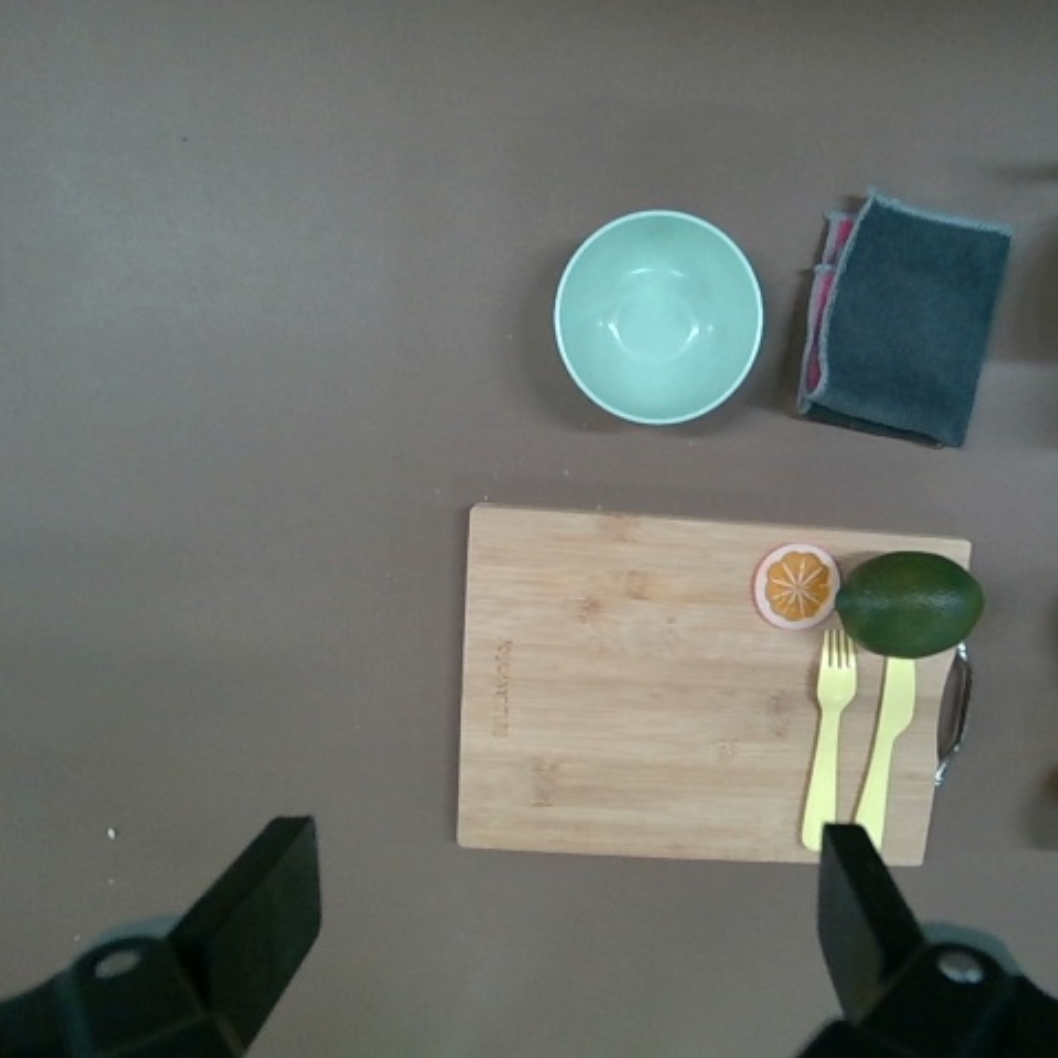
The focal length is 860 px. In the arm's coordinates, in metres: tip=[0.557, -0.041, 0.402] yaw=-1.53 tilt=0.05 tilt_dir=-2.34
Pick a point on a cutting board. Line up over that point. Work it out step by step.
Cutting board: at (640, 715)
Spot straight below the gripper: (589, 533)
Error right in the image ≈ 0.032 m
Error up in the image ≈ -0.124 m
Image right, in the arm's axes = (cos(yaw), sin(yaw)) = (cos(-1.53), sin(-1.53)) = (0.041, -0.999)
Image up, in the arm's axes = (-sin(yaw), cos(yaw)) = (0.999, 0.041)
Move = error right * image right + error up * image up = 0.032 * (0.041, -0.999) + (-0.124) * (0.999, 0.041) = (-0.123, -0.037) m
New position = tip + move = (0.557, -0.041) + (-0.123, -0.037) = (0.434, -0.078) m
Length of the move = sqrt((-0.123)^2 + (-0.037)^2) = 0.128 m
Lined up before the move (within 0.02 m)? 0.128 >= 0.02, so no
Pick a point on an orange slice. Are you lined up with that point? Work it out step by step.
Orange slice: at (796, 578)
Spot straight below the gripper: (589, 533)
Error right in the image ≈ 0.134 m
Error up in the image ≈ -0.031 m
Image right, in the arm's axes = (cos(yaw), sin(yaw)) = (cos(-1.53), sin(-1.53)) = (0.041, -0.999)
Image up, in the arm's axes = (-sin(yaw), cos(yaw)) = (0.999, 0.041)
Move = error right * image right + error up * image up = 0.134 * (0.041, -0.999) + (-0.031) * (0.999, 0.041) = (-0.025, -0.135) m
New position = tip + move = (0.557, -0.041) + (-0.025, -0.135) = (0.532, -0.176) m
Length of the move = sqrt((-0.025)^2 + (-0.135)^2) = 0.137 m
Lined up (within 0.02 m)? 0.137 >= 0.02, so no
